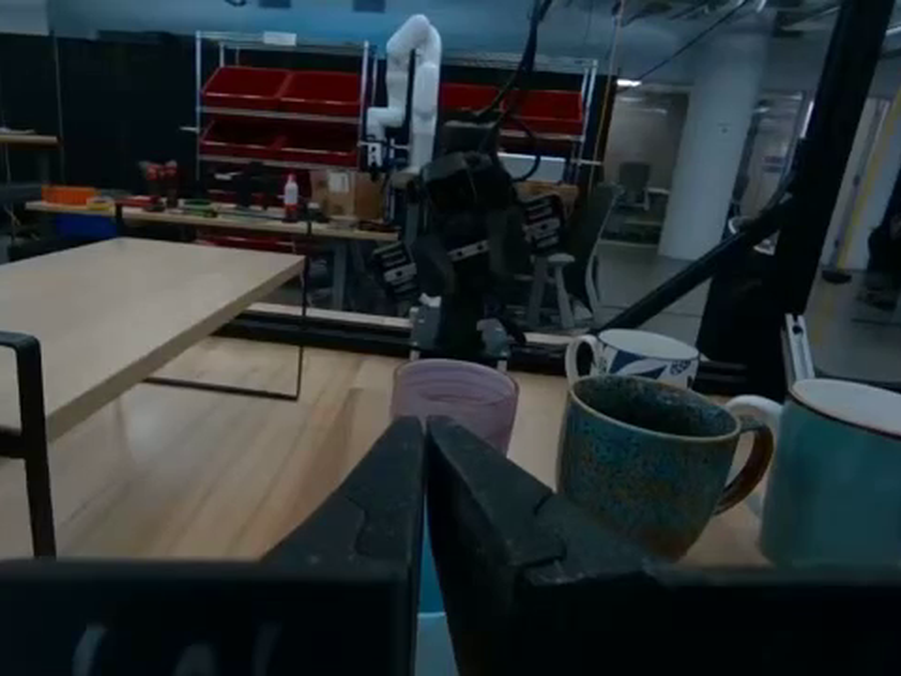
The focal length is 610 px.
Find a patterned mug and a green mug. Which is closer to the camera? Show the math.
Patterned mug: at (616, 353), depth: about 47.6 cm
Green mug: at (870, 444), depth: about 35.9 cm
Compare the depths: 35.9 < 47.6
Answer: green mug
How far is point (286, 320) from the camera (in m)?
0.826
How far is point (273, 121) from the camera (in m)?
4.307
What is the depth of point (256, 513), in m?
0.430
